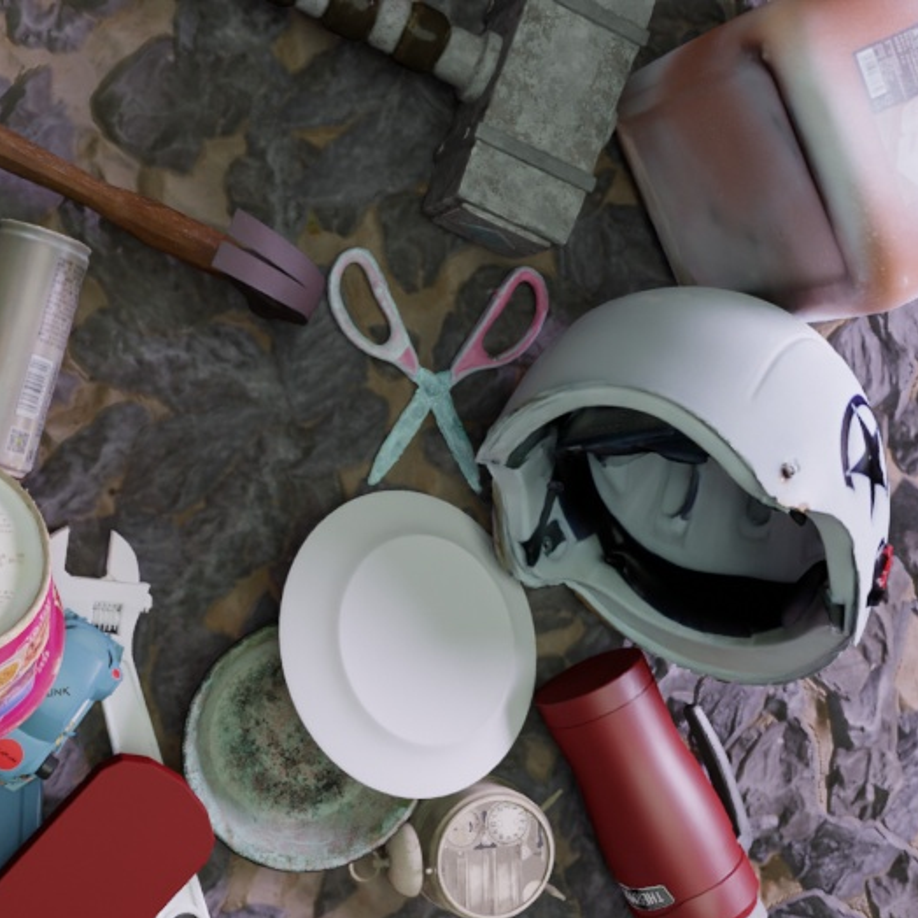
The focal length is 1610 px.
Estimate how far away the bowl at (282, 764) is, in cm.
98.5
